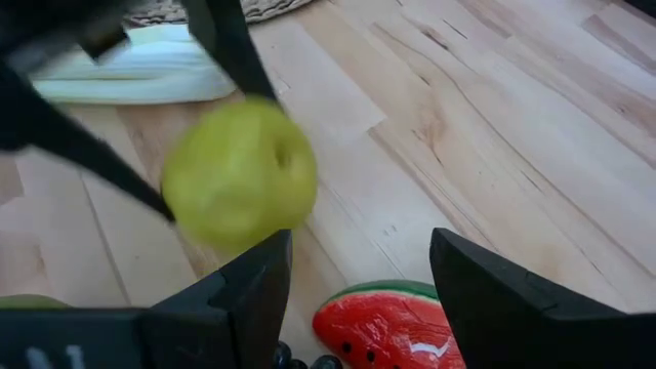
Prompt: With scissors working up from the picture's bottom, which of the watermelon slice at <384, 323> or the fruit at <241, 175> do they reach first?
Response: the watermelon slice

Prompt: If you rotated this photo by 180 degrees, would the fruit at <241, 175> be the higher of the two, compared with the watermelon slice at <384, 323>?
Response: no

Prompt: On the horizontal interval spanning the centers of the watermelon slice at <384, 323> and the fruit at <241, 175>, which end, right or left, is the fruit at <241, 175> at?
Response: left

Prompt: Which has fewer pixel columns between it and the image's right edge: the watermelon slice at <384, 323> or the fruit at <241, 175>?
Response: the watermelon slice

